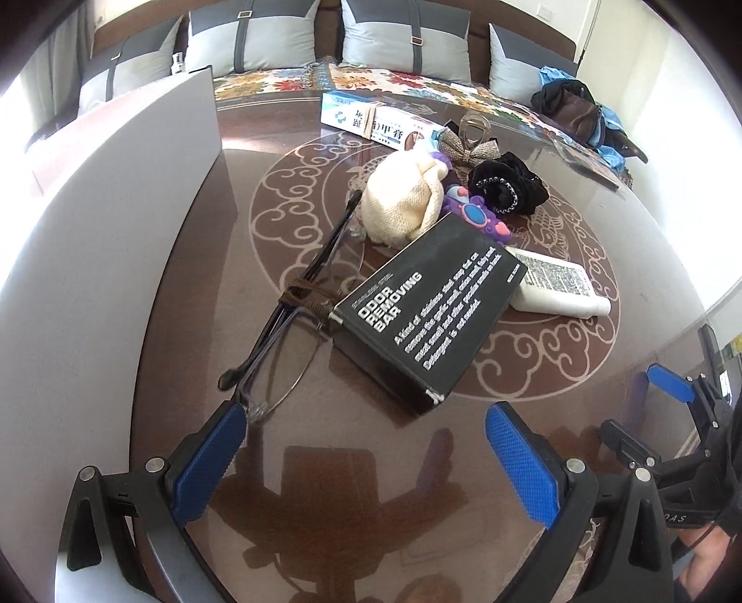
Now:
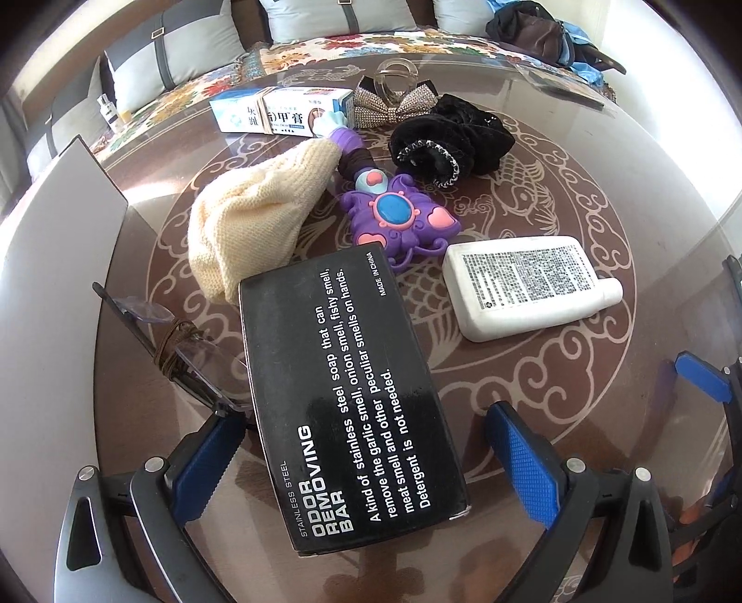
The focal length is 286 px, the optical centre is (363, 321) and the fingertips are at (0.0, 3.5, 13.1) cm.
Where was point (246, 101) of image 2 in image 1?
[359, 105]
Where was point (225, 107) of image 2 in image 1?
[336, 103]
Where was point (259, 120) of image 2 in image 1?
[363, 124]
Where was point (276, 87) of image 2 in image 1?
[385, 104]
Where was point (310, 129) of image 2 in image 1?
[405, 146]
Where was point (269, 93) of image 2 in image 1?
[380, 107]
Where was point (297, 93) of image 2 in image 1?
[404, 115]
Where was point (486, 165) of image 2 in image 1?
[529, 208]
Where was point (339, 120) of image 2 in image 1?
[436, 146]
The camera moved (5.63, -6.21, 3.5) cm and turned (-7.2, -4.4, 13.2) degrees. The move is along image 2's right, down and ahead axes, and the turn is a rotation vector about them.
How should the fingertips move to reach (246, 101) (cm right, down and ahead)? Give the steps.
Same point in image 1: (359, 105)
Lens distortion: too large to triangulate
Depth: about 17.2 cm
Right of the camera: about -9.9 cm
Down from the camera: about -18.5 cm
Offset = (right, down, depth) - fingertips = (-9.9, -18.5, 17.2) - (0.0, 3.5, 13.1) = (-9.9, -22.0, 4.1) cm
Between the fingers? no
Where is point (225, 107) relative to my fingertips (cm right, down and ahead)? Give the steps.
Same point in image 1: (336, 103)
Lens distortion: too large to triangulate
Depth: about 18.2 cm
Right of the camera: about -12.6 cm
Down from the camera: about -19.5 cm
Offset = (right, down, depth) - fingertips = (-12.6, -19.5, 18.2) - (0.0, 3.5, 13.1) = (-12.6, -23.0, 5.1) cm
Between the fingers? no
